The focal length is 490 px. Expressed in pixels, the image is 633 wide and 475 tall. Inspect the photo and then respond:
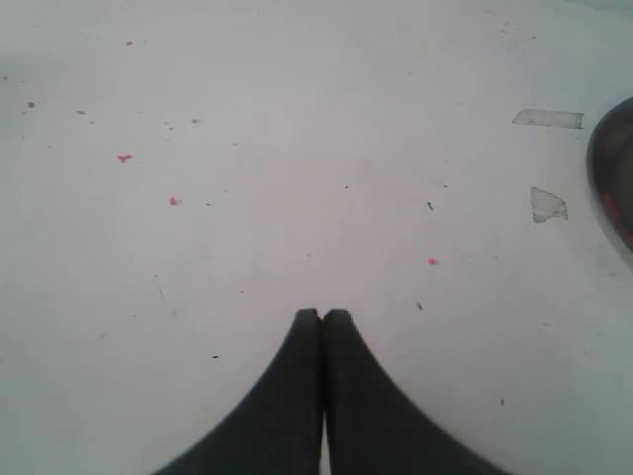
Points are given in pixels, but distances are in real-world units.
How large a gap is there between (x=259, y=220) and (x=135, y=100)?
17.6cm

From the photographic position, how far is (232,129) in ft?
1.212

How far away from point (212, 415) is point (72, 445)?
6.1cm

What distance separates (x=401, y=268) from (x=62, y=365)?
7.16 inches

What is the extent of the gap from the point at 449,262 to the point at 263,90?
0.717ft

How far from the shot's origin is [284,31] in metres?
0.479

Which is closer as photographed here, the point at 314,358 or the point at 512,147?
the point at 314,358

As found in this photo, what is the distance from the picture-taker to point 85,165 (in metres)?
0.344

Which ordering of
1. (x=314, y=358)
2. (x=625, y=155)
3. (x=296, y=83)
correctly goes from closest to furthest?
(x=314, y=358) → (x=625, y=155) → (x=296, y=83)

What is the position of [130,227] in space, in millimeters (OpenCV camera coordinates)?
(-115, 7, 303)

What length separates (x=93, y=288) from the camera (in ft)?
0.894

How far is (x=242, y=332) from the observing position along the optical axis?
0.251 meters

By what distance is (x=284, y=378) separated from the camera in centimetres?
8.5

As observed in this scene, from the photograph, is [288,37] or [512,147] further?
[288,37]

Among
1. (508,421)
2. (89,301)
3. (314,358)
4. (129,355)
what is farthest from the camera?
(89,301)

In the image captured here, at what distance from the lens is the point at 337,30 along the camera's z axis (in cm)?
47.8

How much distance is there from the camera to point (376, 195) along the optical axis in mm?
317

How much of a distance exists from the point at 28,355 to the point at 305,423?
9.02 inches

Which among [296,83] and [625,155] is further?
[296,83]

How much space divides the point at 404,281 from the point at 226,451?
21.6 cm

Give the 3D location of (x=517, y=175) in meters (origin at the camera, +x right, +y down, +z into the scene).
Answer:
(0.136, -0.027, 0.328)

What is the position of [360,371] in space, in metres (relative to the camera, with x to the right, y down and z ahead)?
(0.008, 0.028, 0.087)

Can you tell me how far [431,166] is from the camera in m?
0.336
